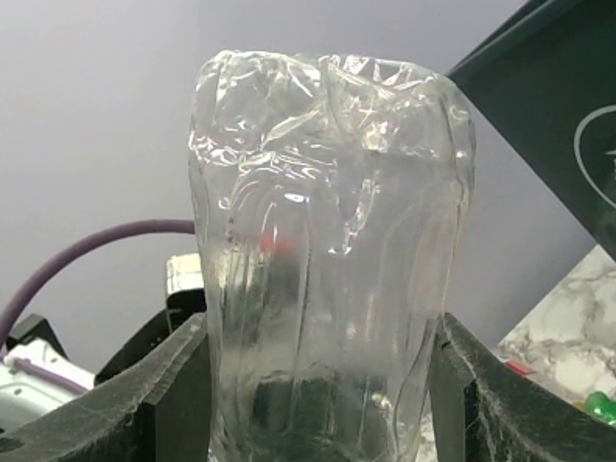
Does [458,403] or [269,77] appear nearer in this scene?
[458,403]

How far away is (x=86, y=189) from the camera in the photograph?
807mm

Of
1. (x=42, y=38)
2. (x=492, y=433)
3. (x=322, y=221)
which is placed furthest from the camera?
(x=42, y=38)

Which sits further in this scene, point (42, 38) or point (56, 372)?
point (42, 38)

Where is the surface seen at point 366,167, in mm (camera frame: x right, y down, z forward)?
(12, -13, 128)

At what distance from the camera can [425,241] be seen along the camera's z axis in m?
0.130

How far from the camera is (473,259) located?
2.897ft

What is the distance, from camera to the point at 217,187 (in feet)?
0.427

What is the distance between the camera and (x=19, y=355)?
49.1 cm

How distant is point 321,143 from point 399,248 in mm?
28

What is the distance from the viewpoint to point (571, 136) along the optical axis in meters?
0.481

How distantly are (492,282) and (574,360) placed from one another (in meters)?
0.228

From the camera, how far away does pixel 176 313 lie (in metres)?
0.335

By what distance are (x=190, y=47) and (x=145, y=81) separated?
0.075 metres

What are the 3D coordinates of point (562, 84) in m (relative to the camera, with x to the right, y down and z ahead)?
(0.191, -0.110, 0.448)

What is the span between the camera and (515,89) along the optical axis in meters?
0.491

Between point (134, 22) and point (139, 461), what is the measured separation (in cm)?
83.4

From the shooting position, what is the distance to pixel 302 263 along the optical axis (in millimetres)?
126

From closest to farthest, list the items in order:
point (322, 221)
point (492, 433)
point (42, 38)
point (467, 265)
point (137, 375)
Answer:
1. point (492, 433)
2. point (137, 375)
3. point (322, 221)
4. point (42, 38)
5. point (467, 265)

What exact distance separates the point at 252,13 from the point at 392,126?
2.520 feet

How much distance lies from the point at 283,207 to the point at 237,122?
2.2 cm

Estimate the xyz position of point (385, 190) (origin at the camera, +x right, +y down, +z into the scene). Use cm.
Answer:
(1.6, -0.8, 12.8)
